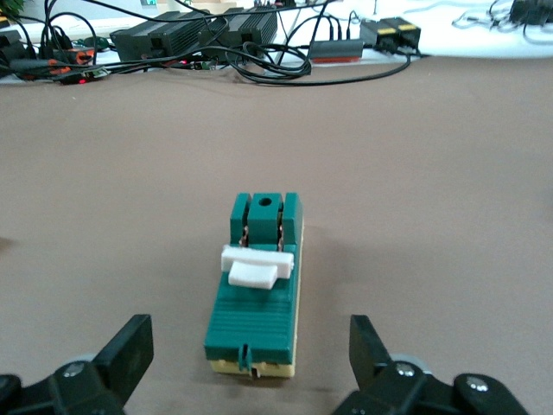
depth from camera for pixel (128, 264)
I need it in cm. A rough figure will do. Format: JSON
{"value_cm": 25}

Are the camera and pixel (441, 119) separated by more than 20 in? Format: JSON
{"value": false}

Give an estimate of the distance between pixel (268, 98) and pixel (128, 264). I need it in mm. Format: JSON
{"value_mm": 310}

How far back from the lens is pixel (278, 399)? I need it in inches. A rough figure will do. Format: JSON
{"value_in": 7}

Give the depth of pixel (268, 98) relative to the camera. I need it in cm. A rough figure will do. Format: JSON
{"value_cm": 47}

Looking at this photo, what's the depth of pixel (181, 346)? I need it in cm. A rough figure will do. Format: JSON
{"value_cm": 19}

